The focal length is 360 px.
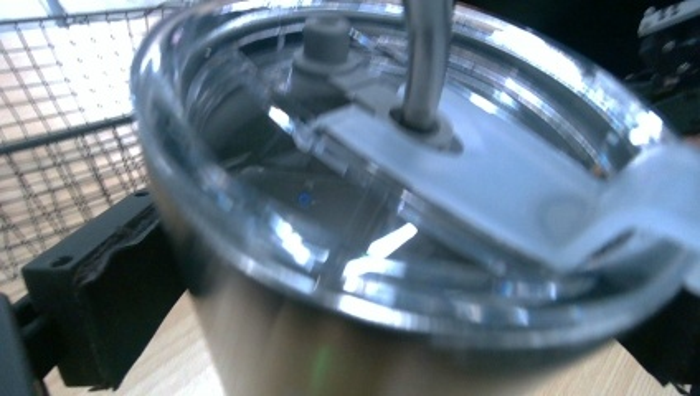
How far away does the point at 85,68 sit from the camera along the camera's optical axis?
34.1cm

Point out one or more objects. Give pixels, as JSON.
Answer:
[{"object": "straw", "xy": [425, 56]}, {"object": "tumbler", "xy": [397, 205]}]

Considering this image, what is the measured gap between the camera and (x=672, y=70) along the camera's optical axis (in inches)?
11.81

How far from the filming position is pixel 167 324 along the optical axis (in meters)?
0.185

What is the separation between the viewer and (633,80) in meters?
0.367

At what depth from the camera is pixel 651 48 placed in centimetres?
30.9

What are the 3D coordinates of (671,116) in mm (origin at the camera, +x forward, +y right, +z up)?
(287, 262, 66)

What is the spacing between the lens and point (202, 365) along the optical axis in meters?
0.173

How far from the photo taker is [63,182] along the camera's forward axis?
0.235m

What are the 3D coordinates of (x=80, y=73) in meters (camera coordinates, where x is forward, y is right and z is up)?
(0.334, -0.253, 0.117)

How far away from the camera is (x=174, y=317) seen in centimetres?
18.8
